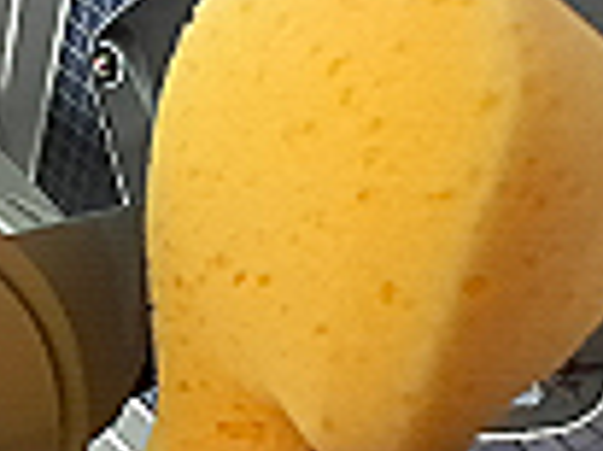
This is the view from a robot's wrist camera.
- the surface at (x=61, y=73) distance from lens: 1077 millimetres
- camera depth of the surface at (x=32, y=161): 1182 millimetres
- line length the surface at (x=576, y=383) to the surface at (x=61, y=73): 1089 millimetres
